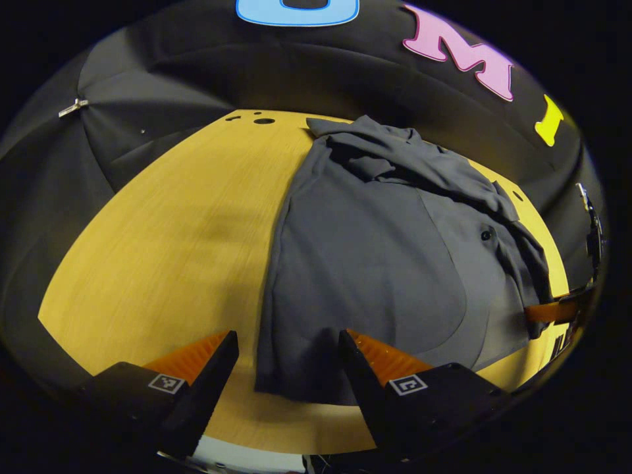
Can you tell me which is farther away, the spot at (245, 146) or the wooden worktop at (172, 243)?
The spot at (245, 146).

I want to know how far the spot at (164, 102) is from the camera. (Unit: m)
0.377 meters.

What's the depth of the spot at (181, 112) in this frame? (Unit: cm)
43.8 centimeters.

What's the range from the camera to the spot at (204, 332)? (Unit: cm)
14.0 centimeters.

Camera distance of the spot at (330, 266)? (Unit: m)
0.200 meters.

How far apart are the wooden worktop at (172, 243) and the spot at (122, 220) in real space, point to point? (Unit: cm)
11.0 centimeters.

